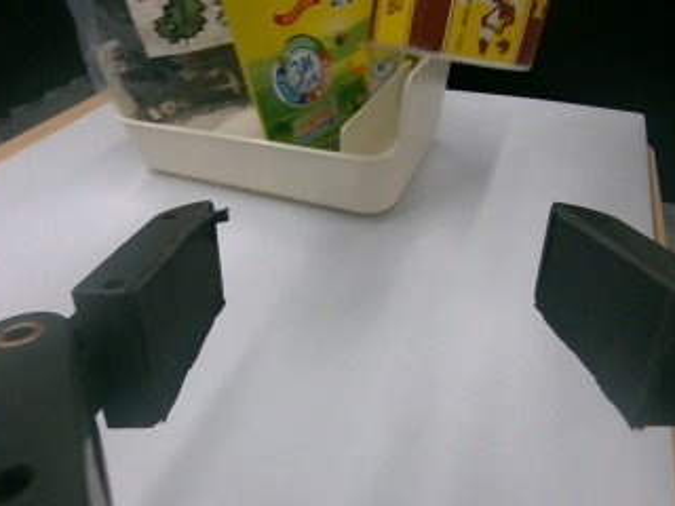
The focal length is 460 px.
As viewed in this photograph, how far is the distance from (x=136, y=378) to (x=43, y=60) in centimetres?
260.3

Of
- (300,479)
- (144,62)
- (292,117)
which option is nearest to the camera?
(300,479)

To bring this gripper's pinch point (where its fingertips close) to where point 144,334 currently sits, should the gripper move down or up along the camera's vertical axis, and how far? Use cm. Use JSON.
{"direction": "down", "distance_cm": 1.8}

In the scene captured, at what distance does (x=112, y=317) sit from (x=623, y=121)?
1.476 ft

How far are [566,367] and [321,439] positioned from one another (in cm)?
12.1

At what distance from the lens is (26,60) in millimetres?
2072

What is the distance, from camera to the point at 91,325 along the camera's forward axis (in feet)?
0.244

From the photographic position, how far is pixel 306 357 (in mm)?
233

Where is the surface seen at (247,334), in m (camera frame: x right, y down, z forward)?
(-0.048, 0.043, 0.246)

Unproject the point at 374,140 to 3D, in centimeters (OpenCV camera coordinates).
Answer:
(2.6, -7.8, 31.8)

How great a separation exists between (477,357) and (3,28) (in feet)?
8.131

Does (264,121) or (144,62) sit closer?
(264,121)

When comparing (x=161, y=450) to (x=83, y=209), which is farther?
(x=83, y=209)

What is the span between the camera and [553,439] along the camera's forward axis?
192 mm

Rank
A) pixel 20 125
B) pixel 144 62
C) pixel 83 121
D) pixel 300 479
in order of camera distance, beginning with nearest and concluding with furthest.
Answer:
pixel 300 479 < pixel 144 62 < pixel 83 121 < pixel 20 125

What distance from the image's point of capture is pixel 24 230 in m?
0.330

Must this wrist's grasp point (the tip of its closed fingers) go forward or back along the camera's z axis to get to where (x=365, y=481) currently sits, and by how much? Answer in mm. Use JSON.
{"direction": "forward", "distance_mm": 78}

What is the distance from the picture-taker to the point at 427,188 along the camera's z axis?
1.103ft

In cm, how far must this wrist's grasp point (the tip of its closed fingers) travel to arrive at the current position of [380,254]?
18.0

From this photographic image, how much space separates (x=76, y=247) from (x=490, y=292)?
0.878 ft

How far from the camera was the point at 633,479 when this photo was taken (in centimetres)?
17.7

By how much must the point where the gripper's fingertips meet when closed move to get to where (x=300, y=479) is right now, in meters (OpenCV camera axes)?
(-0.023, 0.098, 0.080)

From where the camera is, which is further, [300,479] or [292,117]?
[292,117]

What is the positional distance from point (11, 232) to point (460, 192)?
32.0 centimetres

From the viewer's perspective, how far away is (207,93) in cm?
35.0

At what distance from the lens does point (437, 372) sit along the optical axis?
0.221 m

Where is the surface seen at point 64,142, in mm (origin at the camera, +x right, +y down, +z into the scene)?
(-252, -102, 429)
